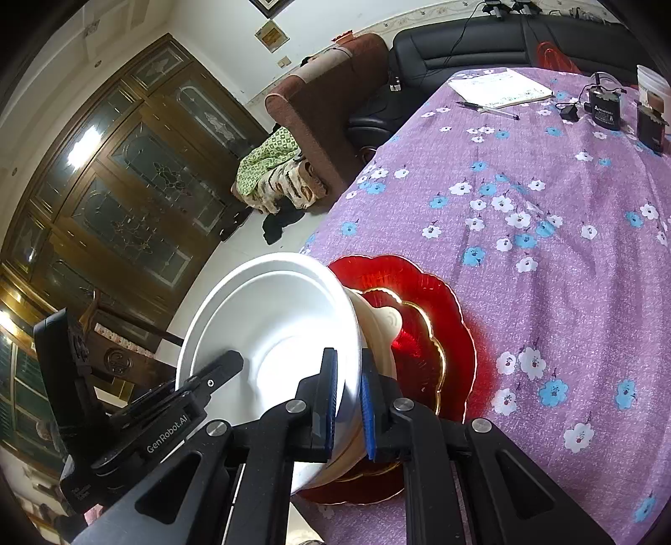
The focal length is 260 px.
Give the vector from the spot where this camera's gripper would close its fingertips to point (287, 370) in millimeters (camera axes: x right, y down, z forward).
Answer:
(-43, 26, 58)

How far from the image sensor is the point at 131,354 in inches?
25.35

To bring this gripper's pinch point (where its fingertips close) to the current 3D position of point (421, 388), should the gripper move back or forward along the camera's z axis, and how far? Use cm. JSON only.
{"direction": "forward", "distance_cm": 3.8}

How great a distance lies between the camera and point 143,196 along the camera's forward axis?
2.001 metres

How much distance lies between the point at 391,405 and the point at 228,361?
14.2 cm

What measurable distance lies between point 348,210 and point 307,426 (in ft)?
0.986

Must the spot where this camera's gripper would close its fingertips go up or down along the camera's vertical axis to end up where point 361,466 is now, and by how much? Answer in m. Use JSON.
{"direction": "down", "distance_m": 0.088}

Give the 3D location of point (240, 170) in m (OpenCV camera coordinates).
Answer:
(-0.942, -1.087, 2.082)

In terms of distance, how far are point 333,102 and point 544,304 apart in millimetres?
1388

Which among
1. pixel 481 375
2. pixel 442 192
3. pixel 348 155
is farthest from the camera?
pixel 348 155

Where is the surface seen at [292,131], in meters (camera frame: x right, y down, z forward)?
(-0.260, -0.826, 1.163)

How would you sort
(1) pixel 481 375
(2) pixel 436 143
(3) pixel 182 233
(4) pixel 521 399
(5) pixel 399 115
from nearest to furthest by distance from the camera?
(4) pixel 521 399
(1) pixel 481 375
(2) pixel 436 143
(5) pixel 399 115
(3) pixel 182 233

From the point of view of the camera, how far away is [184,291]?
2636mm

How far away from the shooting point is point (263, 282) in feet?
0.589

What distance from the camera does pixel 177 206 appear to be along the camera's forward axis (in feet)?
7.643

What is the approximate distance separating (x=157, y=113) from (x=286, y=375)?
3.195 meters

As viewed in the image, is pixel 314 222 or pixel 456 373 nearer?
pixel 456 373

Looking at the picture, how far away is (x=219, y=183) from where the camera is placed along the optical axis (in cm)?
263.1

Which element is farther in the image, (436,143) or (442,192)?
(436,143)

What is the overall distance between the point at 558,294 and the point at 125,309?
10.794ft

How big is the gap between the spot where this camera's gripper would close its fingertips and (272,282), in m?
0.081

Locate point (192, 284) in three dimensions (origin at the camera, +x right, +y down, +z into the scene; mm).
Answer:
(-1773, -50, 2688)

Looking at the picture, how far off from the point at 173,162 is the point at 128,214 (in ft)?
2.445

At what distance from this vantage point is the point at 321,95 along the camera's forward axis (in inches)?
41.21

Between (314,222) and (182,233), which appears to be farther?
(182,233)

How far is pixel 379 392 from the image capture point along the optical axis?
0.288 ft

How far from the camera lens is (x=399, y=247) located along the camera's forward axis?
0.882ft
